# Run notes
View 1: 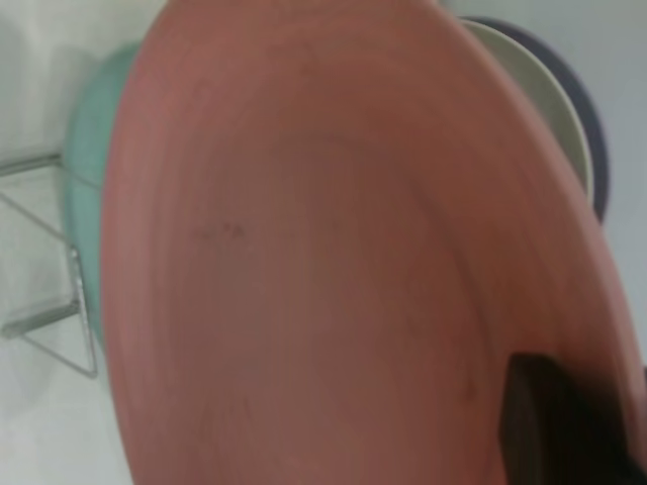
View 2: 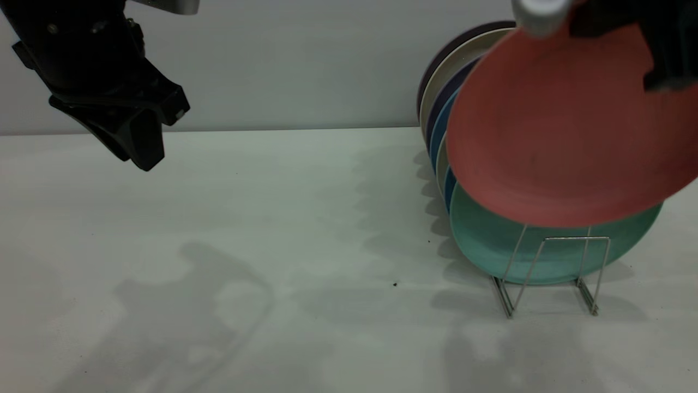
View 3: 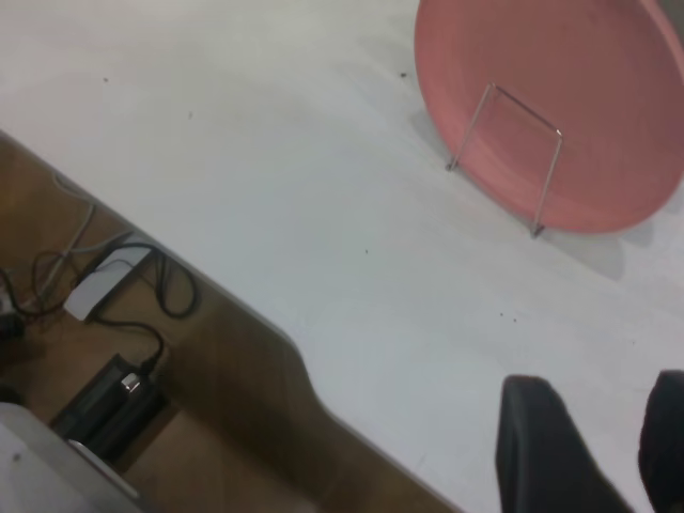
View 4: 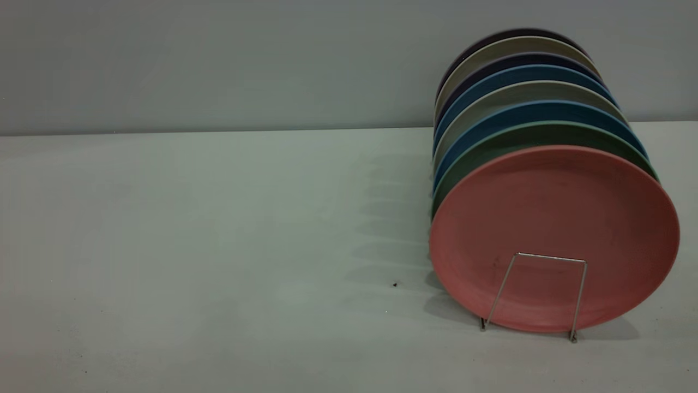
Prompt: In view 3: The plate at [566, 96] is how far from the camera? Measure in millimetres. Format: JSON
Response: {"answer_mm": 399}

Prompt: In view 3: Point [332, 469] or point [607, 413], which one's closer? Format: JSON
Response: {"answer": "point [607, 413]"}

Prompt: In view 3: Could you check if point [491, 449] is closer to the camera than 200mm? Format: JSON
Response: {"answer": false}

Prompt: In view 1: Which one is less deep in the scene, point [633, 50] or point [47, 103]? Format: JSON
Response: {"answer": "point [47, 103]"}

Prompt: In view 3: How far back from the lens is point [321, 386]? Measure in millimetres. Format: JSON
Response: {"answer_mm": 432}

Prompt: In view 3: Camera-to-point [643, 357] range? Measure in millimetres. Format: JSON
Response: {"answer_mm": 436}

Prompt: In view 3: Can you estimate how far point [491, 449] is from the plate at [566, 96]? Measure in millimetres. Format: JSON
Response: {"answer_mm": 223}

